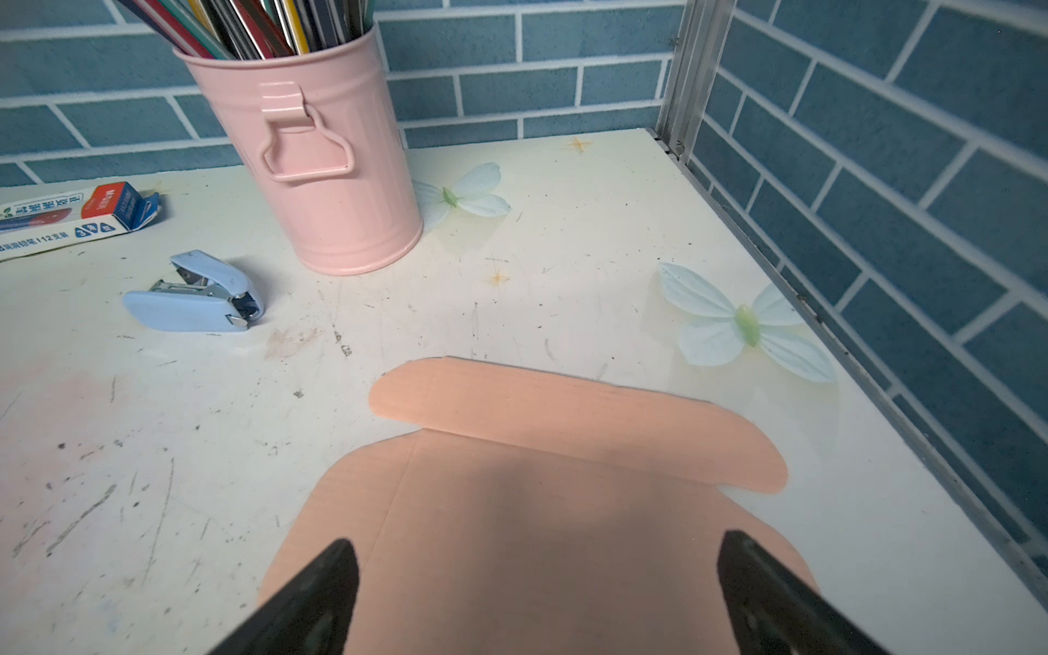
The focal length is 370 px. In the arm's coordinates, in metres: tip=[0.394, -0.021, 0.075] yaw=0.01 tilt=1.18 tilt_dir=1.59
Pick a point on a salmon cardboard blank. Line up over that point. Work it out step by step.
Salmon cardboard blank: at (536, 522)
Spot straight below the gripper: (531, 598)
Error right in the image: about 0.003 m
Error up in the image: about 0.027 m
Image right, in the arm's axes = (cos(yaw), sin(yaw)) = (cos(0.01), sin(0.01)) = (1.000, 0.010)
Image up, in the arm's axes = (-sin(yaw), cos(yaw)) = (-0.010, 1.000)
Move = error right * image right + error up * image up = 0.003 * (1.000, 0.010) + 0.027 * (-0.010, 1.000) = (0.003, 0.027) m
Target = tip + move = (0.394, -0.021) + (0.003, 0.027) = (0.397, 0.006) m
Length of the move = sqrt(0.003^2 + 0.027^2) = 0.027 m
Lined up before moving (within 0.02 m)? 0.027 >= 0.02, so no
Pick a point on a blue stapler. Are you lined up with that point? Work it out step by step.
Blue stapler: at (216, 303)
Spot straight below the gripper: (531, 598)
Error right in the image: about -0.175 m
Error up in the image: about 0.129 m
Image right, in the arm's axes = (cos(yaw), sin(yaw)) = (cos(0.01), sin(0.01)) = (1.000, 0.010)
Image up, in the arm's axes = (-sin(yaw), cos(yaw)) = (-0.010, 1.000)
Move = error right * image right + error up * image up = -0.175 * (1.000, 0.010) + 0.129 * (-0.010, 1.000) = (-0.176, 0.127) m
Target = tip + move = (0.394, -0.021) + (-0.176, 0.127) = (0.218, 0.106) m
Length of the move = sqrt((-0.176)^2 + 0.127^2) = 0.217 m
Lined up (within 0.02 m)? 0.217 >= 0.02, so no
